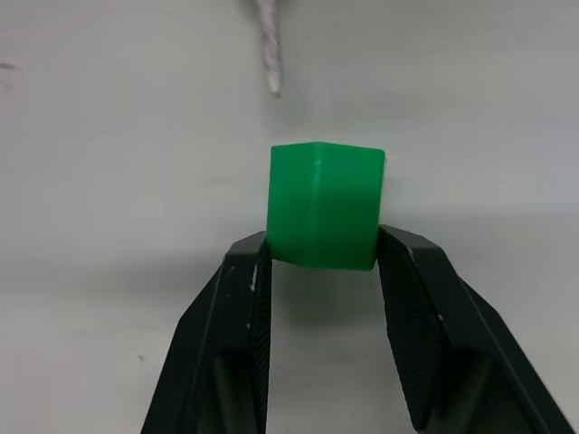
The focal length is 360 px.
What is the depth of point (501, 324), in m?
0.06
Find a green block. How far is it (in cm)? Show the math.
Pixel: (324, 184)
Edge pixels: (318, 267), (329, 144)
Size in pixels = √((329 - 318)² + (267 - 144)²) = 123 px
True size ≈ 2.9 cm
Distance = focal length · true size / size in pixels = 360 · 2.9 / 123 = 8.5 cm
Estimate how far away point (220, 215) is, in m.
0.10
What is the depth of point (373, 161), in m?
0.09
